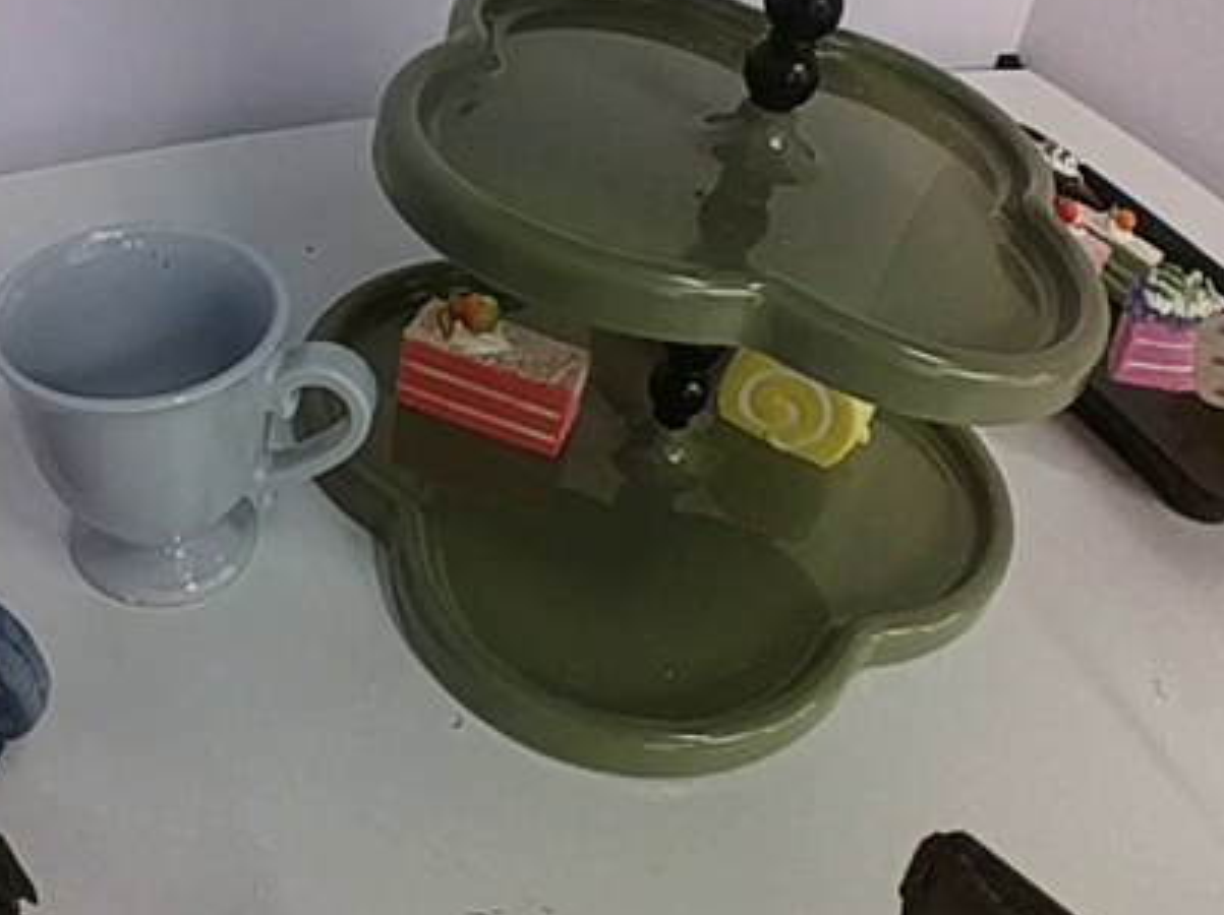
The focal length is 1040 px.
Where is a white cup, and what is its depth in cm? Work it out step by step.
Position in the image: (135, 337)
Edges: (23, 262), (257, 503)
Span in the image = sqrt((257 - 23)**2 + (503 - 262)**2) = 336 px
True span ~ 10.1 cm
Depth = focal length * true span / span in the image = 1040 * 10.1 / 336 = 31.3 cm
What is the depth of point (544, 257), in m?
0.231
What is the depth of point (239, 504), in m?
0.327
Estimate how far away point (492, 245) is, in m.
0.236
